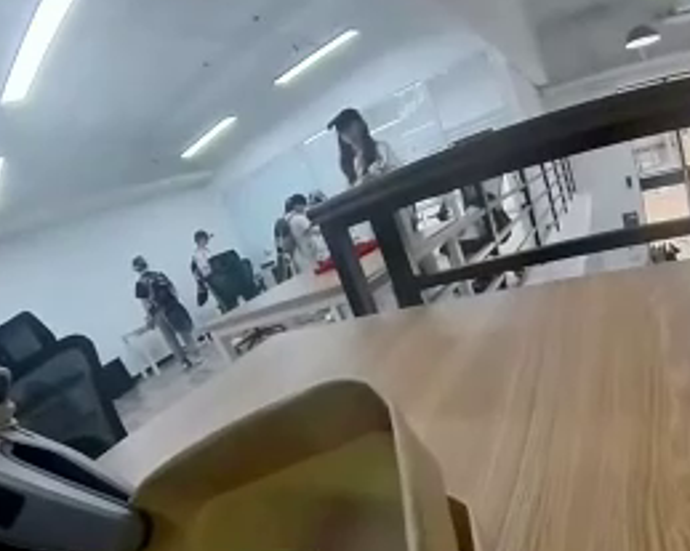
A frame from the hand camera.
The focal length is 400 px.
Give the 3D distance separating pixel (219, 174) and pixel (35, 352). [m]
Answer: About 6.09 m
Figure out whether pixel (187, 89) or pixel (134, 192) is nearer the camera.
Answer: Pixel (187, 89)
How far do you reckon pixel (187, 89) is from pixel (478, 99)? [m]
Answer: About 3.79 m
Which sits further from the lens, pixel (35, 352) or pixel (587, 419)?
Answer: Pixel (35, 352)
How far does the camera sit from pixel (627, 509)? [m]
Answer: About 0.18 m
